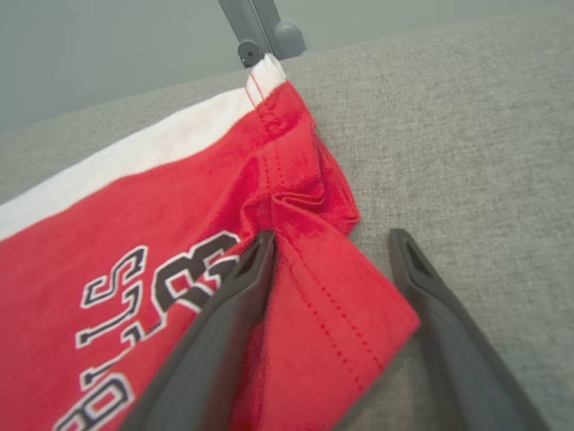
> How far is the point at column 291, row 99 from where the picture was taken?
About 5.0 inches.
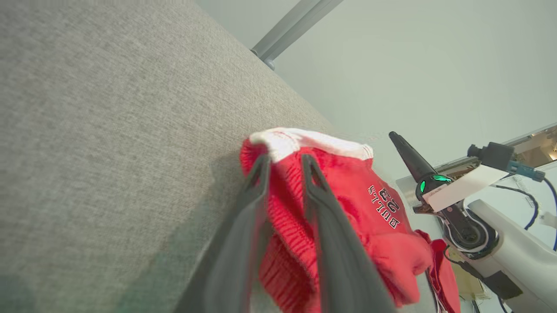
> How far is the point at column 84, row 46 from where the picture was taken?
About 3.9 inches.
